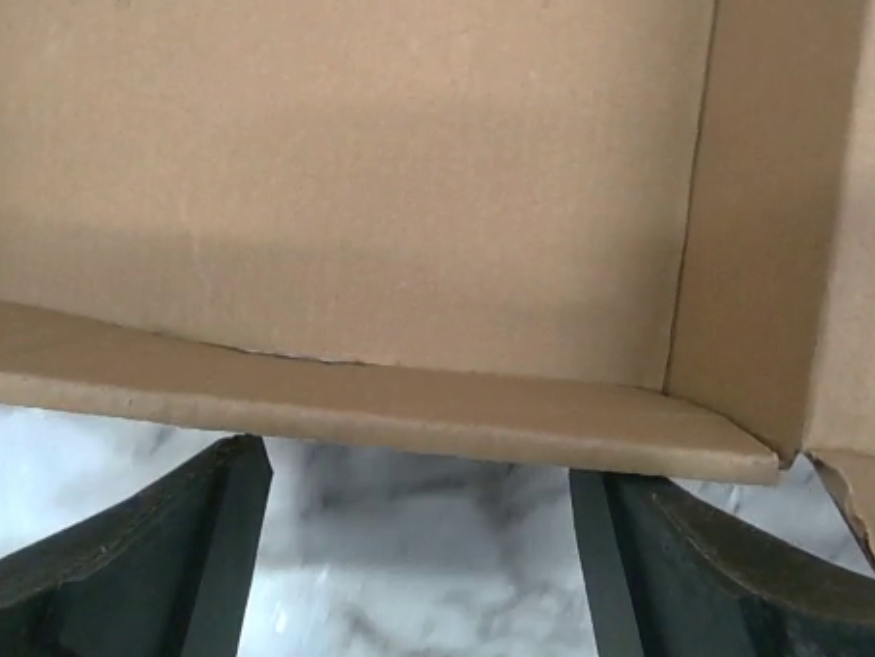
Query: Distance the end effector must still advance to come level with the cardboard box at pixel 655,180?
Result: 5.7 centimetres
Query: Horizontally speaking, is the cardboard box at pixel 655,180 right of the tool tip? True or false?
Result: true
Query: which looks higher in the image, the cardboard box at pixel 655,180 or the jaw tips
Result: the cardboard box at pixel 655,180
